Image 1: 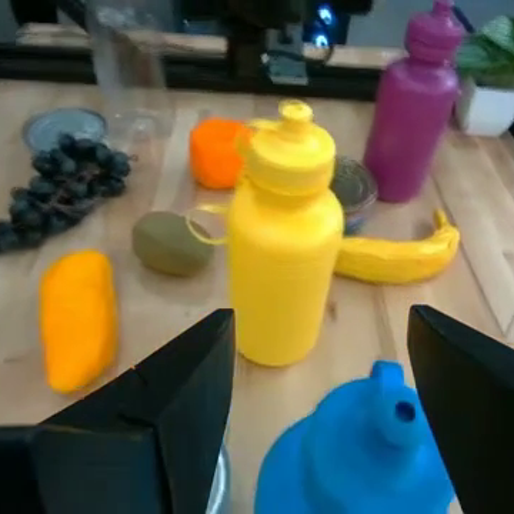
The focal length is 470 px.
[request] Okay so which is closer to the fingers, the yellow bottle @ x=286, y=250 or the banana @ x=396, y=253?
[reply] the yellow bottle
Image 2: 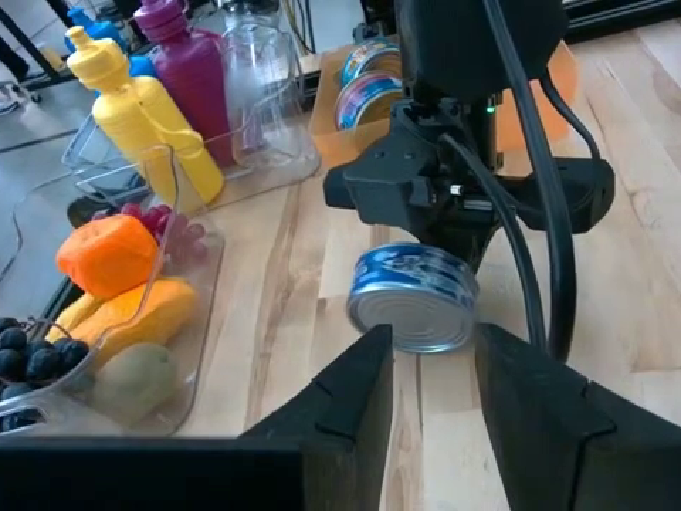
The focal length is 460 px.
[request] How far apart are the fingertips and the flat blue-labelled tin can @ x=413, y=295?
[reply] approximately 15.8 cm
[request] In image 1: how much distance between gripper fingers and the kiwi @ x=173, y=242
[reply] approximately 29.3 cm
